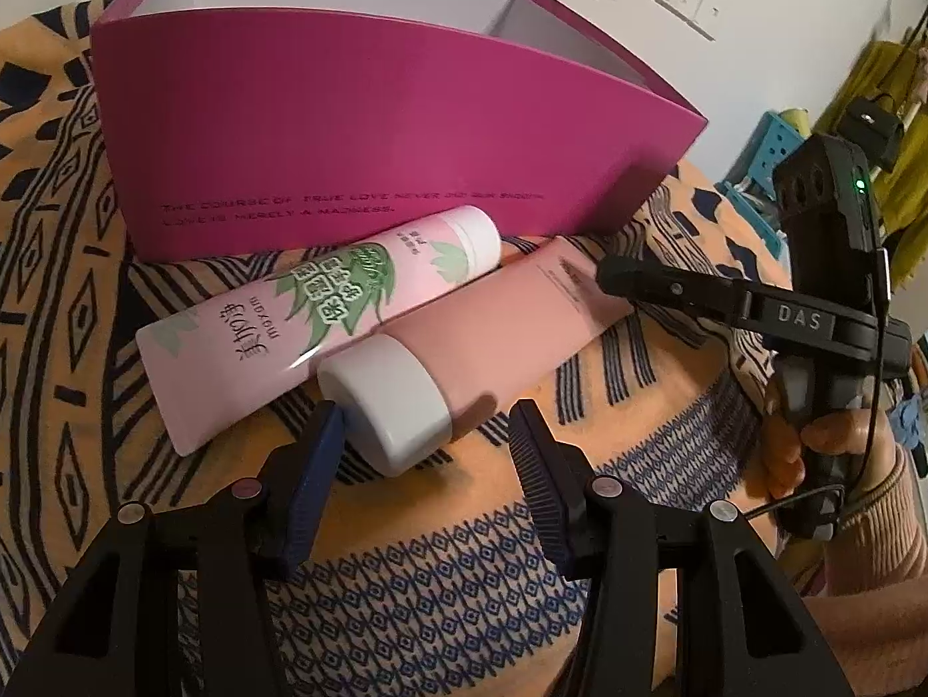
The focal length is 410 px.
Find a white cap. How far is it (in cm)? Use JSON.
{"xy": [398, 420], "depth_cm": 11.0}
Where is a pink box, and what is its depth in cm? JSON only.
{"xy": [291, 92], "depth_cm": 11.0}
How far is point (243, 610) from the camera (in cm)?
4.6
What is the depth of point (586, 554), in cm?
6.3
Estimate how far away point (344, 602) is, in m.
0.097
